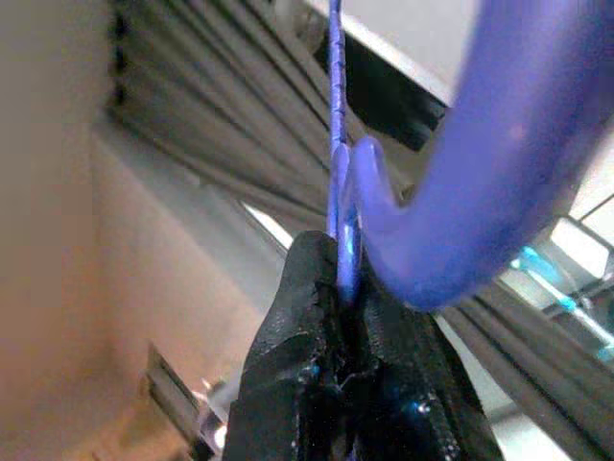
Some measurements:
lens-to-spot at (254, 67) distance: 1.036 m.
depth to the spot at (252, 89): 1.080 m.
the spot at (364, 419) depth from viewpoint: 0.060 m.
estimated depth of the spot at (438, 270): 0.062 m.
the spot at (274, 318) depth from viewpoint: 0.067 m.
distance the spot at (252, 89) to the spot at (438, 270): 1.100 m.
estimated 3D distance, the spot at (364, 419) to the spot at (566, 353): 1.003 m.
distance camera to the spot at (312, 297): 0.067 m.
